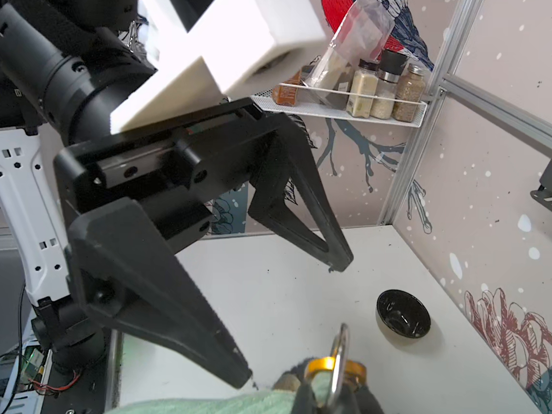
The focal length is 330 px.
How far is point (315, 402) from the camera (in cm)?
8.8
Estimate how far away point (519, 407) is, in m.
0.63
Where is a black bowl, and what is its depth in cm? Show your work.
Pixel: (401, 310)
Edges: (390, 328), (417, 299)
Apparent span = √((417 - 390)² + (328 - 299)²) = 40 px
Real span ≈ 8.2 cm
Distance from the camera = focal length · real span / apparent span = 330 · 8.2 / 40 = 67.6 cm
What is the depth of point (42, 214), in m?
0.40
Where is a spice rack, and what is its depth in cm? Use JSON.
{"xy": [307, 106], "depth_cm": 67.2}
